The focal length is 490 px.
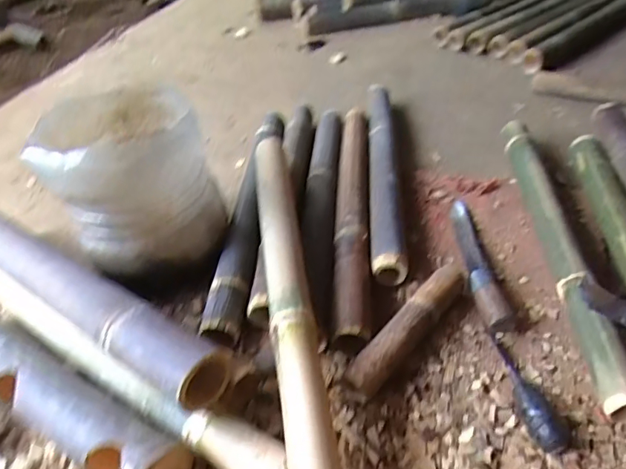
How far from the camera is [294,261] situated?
723mm

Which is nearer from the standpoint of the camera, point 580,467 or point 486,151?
point 580,467

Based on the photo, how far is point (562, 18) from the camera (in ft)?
3.730

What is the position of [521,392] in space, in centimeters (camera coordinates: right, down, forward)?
(25.8, 19.5, 59.1)

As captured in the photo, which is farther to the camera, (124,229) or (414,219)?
(414,219)

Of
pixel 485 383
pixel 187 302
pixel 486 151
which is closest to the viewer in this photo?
pixel 485 383

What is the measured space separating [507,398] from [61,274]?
0.626m

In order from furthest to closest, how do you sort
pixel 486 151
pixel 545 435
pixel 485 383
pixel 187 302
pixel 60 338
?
1. pixel 486 151
2. pixel 187 302
3. pixel 60 338
4. pixel 485 383
5. pixel 545 435

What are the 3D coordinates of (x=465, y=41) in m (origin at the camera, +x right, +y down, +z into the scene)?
(0.393, -0.496, 1.239)

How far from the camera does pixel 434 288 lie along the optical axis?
2.270 ft

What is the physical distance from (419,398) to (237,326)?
27.3 centimetres

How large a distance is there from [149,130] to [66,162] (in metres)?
0.239

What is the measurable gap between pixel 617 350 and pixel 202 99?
45.00 inches

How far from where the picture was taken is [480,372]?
631mm

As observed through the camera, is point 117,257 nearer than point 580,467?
No

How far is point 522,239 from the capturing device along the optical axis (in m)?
0.790

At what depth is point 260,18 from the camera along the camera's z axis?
6.701ft

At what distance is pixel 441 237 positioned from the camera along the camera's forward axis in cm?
82.4

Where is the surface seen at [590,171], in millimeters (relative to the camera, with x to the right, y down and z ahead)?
(472, -107, 804)

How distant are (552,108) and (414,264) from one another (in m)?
0.524

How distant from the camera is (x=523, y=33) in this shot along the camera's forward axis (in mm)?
1133

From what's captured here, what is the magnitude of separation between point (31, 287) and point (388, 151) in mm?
631

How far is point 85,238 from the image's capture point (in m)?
0.776
